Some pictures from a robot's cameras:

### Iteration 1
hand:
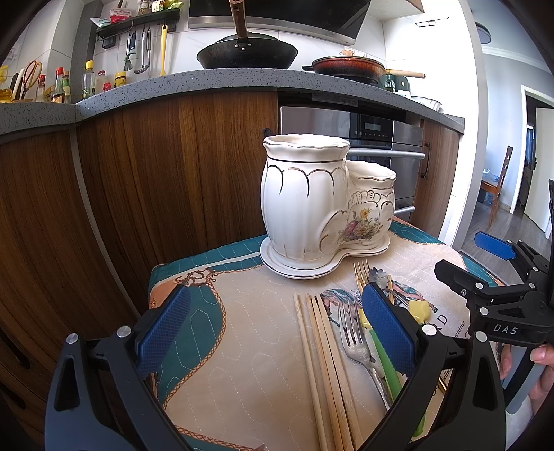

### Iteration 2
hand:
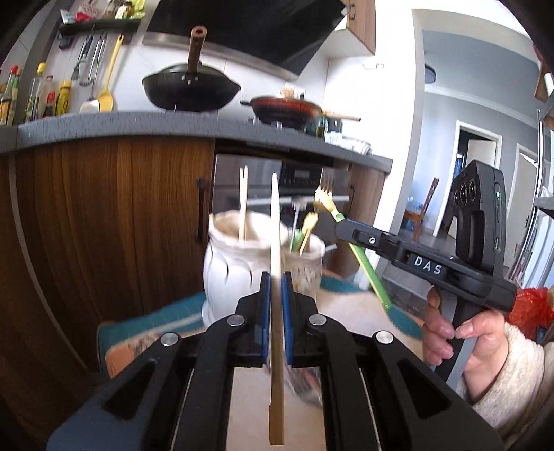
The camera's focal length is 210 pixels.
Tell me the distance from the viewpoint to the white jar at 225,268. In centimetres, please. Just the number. 19.9
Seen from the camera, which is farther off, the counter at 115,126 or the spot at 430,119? spot at 430,119
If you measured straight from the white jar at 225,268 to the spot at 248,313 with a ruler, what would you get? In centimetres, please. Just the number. 11.9
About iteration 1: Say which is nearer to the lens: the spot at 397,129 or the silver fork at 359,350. silver fork at 359,350
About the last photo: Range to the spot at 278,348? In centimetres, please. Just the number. 10.3
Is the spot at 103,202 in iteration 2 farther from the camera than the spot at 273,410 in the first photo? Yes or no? Yes.
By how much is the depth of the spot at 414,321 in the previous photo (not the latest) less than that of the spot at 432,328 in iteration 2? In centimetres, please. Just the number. 6.2
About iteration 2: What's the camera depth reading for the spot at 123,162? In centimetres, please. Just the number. 31.7
